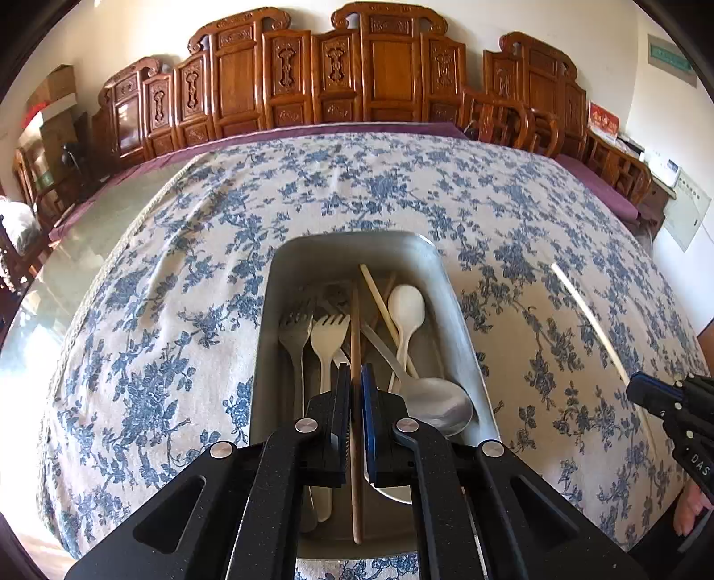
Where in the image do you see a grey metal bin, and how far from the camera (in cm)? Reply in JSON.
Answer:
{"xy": [447, 292], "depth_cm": 17.5}

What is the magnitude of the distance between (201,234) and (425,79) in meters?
1.198

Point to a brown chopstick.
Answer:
[356,321]

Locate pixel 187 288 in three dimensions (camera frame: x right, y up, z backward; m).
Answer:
(-0.177, 0.015, -0.248)

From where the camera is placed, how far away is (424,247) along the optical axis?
20.7cm

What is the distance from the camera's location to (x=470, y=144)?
1.780 feet

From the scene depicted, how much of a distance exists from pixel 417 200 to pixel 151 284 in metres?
0.348

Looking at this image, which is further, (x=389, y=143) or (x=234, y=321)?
(x=389, y=143)

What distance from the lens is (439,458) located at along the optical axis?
6.2 centimetres

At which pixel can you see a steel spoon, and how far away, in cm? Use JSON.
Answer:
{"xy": [435, 399], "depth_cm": 14.6}

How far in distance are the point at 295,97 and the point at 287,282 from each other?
1182 millimetres

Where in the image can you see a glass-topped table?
(89, 250)

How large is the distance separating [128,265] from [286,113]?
1.073 m

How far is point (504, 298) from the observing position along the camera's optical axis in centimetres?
23.6

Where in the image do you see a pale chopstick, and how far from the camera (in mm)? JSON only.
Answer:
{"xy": [379, 299], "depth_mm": 214}

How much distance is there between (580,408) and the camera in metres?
0.161

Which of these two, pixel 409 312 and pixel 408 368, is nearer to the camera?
pixel 408 368

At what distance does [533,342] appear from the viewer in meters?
0.204

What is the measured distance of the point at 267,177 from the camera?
402 mm

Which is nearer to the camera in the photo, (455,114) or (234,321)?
(234,321)

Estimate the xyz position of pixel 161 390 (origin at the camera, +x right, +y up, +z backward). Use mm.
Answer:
(-162, -72, -178)

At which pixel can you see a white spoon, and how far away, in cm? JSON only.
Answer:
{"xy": [406, 308], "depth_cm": 20.8}

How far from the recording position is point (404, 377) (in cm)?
17.2
